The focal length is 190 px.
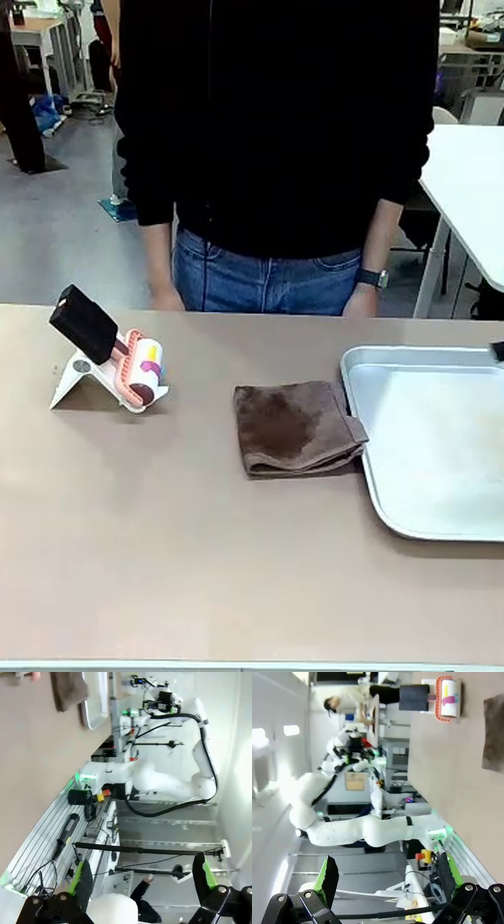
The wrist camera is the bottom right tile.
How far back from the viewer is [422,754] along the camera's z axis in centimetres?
78.6

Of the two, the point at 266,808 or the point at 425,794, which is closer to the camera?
the point at 425,794

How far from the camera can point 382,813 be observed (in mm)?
2409

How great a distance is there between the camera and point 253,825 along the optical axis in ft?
7.350

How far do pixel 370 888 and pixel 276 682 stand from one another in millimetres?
4228

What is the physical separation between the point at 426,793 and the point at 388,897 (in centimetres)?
54.7

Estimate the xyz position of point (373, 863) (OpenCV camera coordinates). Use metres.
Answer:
(-0.094, 1.360, 3.820)

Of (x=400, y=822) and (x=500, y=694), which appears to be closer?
(x=500, y=694)

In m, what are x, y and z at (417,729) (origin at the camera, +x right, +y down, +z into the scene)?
(0.178, -0.315, 0.833)

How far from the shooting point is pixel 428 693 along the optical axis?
18.74 inches

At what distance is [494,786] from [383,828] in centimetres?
51.1

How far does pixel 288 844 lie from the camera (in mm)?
3398

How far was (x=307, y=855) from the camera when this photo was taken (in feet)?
12.417

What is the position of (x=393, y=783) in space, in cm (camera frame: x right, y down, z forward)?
(19.2, -18.0, 229.9)

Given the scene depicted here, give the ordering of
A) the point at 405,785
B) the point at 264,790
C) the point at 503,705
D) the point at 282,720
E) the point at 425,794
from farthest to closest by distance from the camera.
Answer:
the point at 282,720
the point at 264,790
the point at 405,785
the point at 425,794
the point at 503,705

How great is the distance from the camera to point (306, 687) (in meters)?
4.485

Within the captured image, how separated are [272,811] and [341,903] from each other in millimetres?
1922

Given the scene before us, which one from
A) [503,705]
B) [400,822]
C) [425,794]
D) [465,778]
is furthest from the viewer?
[400,822]

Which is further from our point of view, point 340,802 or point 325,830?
point 340,802

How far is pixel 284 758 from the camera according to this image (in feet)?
11.368

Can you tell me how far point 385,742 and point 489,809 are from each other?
204.2cm

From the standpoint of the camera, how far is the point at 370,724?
7.049 feet

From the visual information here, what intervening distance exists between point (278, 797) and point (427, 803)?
2.535m
